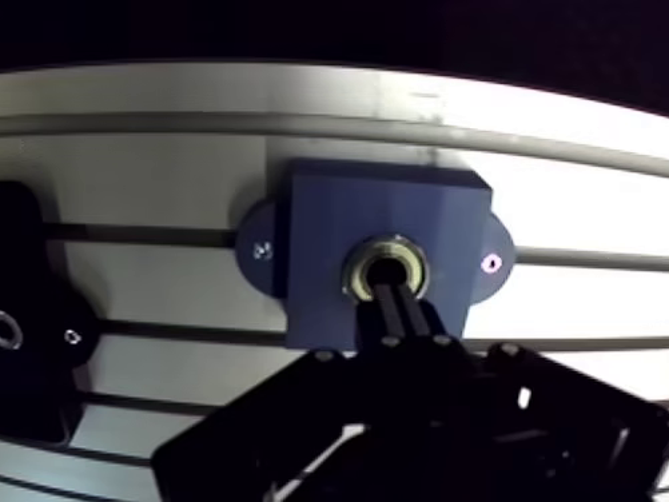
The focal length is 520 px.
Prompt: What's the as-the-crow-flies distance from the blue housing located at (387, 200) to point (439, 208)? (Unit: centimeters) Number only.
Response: 2.0

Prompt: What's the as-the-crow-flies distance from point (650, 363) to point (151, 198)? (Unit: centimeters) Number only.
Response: 28.6

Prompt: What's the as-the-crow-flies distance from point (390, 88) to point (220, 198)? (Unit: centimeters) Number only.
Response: 8.1

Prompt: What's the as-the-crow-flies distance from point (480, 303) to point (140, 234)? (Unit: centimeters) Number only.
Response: 15.4

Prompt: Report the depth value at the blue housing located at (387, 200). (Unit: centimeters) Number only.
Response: 18.4

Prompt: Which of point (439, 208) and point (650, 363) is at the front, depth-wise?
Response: point (439, 208)

